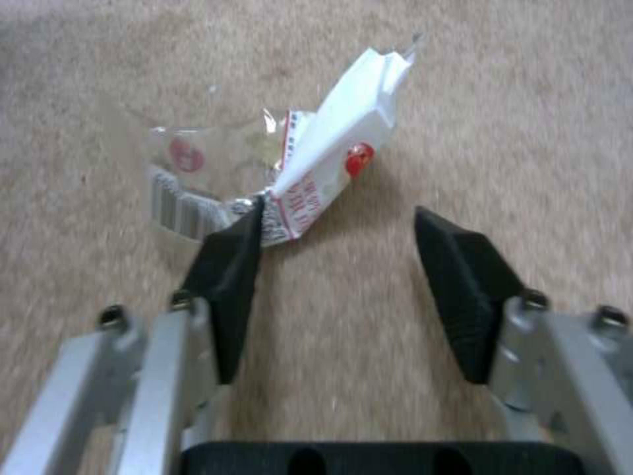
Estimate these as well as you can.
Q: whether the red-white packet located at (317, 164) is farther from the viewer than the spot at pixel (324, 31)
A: No
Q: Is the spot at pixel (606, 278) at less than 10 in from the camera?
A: Yes
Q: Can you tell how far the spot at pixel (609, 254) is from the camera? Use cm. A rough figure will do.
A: 15 cm
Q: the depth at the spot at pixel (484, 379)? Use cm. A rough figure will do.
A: 9 cm
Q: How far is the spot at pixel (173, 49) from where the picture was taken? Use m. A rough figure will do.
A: 0.23 m
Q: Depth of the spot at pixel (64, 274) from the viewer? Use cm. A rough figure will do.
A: 13 cm
